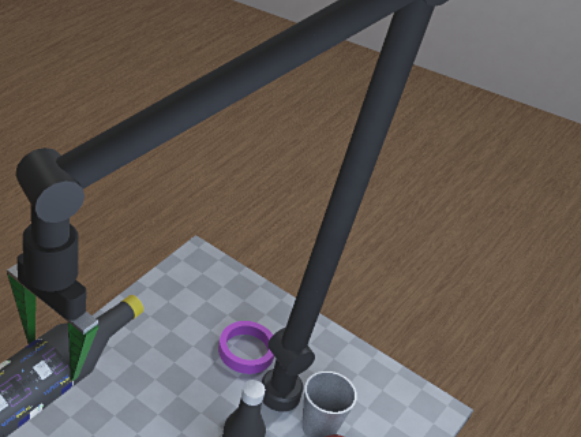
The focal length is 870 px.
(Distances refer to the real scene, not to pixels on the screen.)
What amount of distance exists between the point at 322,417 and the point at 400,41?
599mm

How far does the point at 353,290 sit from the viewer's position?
2.94 m

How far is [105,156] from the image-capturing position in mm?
870

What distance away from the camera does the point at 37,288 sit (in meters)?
0.93

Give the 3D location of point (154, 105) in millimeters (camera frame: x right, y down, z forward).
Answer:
(-140, -116, 893)

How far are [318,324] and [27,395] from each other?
690mm

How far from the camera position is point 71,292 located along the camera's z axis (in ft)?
3.09

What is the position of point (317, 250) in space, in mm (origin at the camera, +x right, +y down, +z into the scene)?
(37, 45, 1222)

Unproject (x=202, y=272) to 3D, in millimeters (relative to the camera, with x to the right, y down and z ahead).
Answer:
(-165, 101, 1630)

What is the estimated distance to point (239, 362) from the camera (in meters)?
1.45

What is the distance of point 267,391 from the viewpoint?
1.41 m

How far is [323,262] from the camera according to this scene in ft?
4.02

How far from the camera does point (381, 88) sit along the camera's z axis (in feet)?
3.46

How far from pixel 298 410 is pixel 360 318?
1.43m

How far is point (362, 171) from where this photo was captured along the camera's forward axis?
3.698 feet
